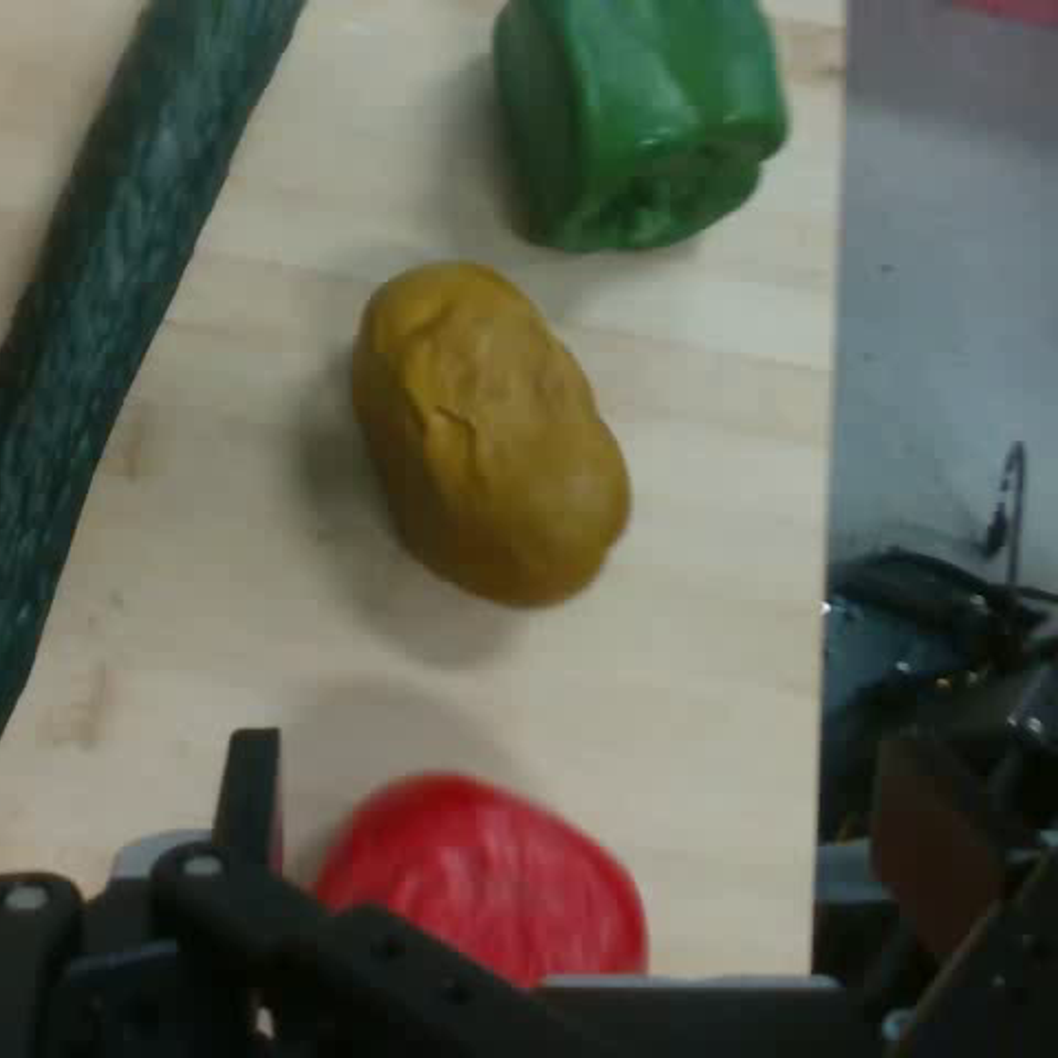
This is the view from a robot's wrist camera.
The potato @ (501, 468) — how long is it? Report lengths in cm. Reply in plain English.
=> Around 8.9 centimeters long.
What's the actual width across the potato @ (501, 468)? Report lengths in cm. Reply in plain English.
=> roughly 5.9 centimeters
